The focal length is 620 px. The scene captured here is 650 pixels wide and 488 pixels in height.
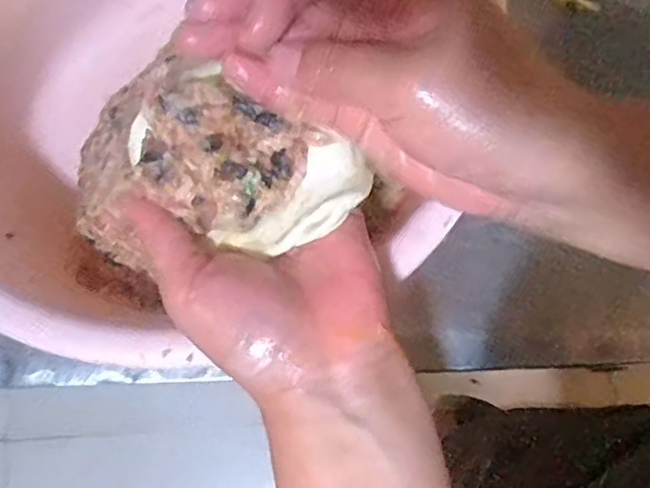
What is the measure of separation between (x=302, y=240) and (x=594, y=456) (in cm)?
18.1

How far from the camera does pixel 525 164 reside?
20.2cm

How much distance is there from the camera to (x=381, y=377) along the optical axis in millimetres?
228

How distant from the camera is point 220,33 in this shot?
0.226 meters

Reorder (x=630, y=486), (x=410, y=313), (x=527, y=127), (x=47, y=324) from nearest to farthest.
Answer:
(x=527, y=127), (x=630, y=486), (x=47, y=324), (x=410, y=313)

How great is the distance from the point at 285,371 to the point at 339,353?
0.021m

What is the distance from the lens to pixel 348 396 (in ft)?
0.732

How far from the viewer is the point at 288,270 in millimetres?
252

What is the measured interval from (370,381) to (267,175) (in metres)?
0.095

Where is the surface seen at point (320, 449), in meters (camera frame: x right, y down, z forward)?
(-0.002, 0.073, 0.221)

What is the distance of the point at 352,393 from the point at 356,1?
139 mm

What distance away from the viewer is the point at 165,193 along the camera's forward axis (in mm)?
247

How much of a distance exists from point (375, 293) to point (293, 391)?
48mm

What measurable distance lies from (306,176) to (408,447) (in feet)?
0.375

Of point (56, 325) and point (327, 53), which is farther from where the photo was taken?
point (56, 325)

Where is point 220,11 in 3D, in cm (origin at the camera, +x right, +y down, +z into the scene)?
(-3.9, -8.6, 23.0)

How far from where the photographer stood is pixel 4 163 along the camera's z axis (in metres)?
0.443

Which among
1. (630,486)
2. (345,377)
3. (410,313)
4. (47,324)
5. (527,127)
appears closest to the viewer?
(527,127)

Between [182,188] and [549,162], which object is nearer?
[549,162]

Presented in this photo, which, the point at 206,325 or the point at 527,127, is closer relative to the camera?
the point at 527,127

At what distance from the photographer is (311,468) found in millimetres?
224

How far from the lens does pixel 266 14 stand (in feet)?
0.693

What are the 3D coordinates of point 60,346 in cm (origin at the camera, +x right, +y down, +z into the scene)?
(-13.3, 5.1, 31.1)
